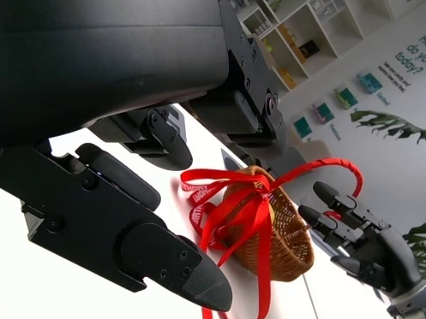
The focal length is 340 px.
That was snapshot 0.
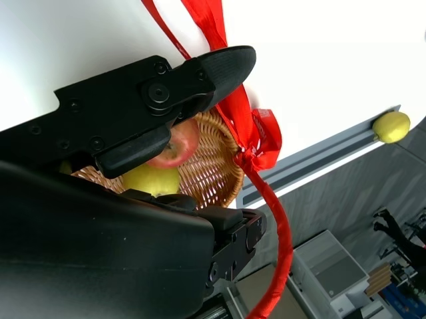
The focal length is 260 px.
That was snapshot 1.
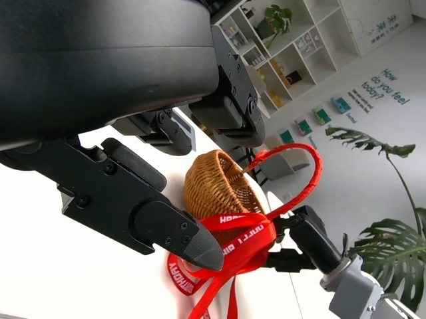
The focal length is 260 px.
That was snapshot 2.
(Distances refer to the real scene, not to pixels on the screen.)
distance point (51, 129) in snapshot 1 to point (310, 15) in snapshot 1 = 0.32m.
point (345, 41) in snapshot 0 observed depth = 3.95m.
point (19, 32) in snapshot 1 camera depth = 0.19m.
